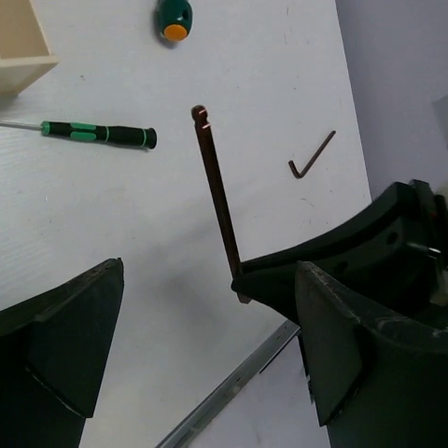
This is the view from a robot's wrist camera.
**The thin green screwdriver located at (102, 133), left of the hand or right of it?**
Easy: left.

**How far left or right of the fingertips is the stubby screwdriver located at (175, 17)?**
Probably 3.9 cm to the left.

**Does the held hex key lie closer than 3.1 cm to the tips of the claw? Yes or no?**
no

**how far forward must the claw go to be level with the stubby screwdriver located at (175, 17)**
28.4 cm more.

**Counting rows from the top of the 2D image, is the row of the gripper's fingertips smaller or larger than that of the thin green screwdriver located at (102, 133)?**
The row number is larger for the gripper's fingertips.

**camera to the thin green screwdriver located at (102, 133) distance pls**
Estimated at 30.4 cm.

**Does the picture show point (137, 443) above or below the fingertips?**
In the picture, point (137, 443) is below the fingertips.

